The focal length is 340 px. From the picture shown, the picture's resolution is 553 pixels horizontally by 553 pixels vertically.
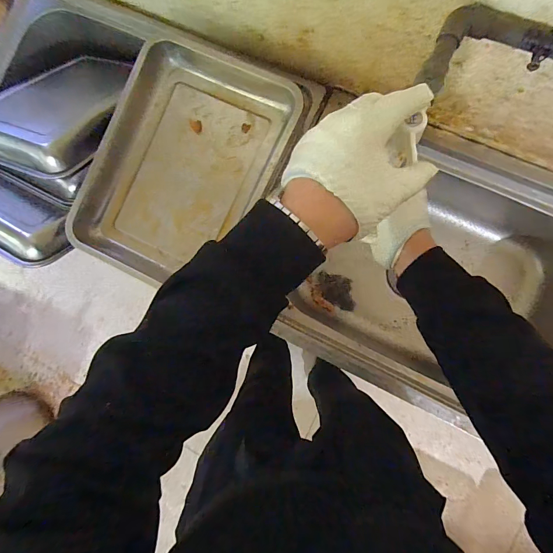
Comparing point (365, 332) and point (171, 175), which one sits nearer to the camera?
point (171, 175)

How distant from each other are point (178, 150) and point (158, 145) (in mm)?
37

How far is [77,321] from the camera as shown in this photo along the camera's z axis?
1.591 m

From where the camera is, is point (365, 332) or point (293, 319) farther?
point (365, 332)

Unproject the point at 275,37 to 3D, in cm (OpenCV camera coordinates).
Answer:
(-0.1, -38.8, 53.3)

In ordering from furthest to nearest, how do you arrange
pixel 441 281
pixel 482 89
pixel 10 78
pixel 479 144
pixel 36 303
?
pixel 36 303 → pixel 10 78 → pixel 479 144 → pixel 482 89 → pixel 441 281

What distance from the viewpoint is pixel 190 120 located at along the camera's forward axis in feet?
1.915

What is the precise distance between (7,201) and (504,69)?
0.807 meters

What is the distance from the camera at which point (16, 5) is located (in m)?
0.668

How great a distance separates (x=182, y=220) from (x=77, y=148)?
219mm

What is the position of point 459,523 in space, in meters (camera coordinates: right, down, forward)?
(0.632, 0.852, 1.216)

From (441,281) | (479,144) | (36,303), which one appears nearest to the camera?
(441,281)

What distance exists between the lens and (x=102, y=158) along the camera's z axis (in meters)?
0.559

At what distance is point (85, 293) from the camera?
158.7cm

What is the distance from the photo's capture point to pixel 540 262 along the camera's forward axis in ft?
2.239

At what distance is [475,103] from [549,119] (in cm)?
9.4

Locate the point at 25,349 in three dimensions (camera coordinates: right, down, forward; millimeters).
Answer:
(-1091, 317, 1471)

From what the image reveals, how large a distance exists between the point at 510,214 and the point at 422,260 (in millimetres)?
436

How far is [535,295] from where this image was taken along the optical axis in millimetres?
701

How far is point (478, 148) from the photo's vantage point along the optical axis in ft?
1.905

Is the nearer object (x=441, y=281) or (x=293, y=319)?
(x=441, y=281)

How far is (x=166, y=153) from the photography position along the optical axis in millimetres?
593

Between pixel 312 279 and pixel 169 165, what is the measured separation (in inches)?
15.41
